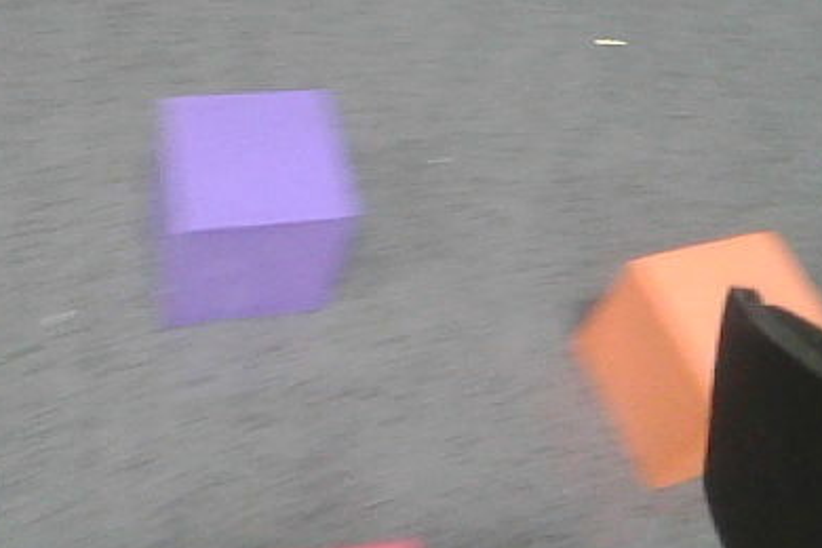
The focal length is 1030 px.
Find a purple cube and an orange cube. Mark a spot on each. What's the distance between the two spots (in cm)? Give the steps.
Purple cube: at (256, 209), depth ≈ 35.0 cm
Orange cube: at (646, 342), depth ≈ 36.5 cm
Difference across the image ≈ 14.4 cm
Depth difference = 36.5 - 35.0 = 1.5 cm
Distance = √(difference across the image² + depth difference²) = √(14.4² + 1.5²) = 14.5 cm
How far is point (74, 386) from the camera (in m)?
0.36
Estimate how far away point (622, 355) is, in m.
0.38
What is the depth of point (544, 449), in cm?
37.5
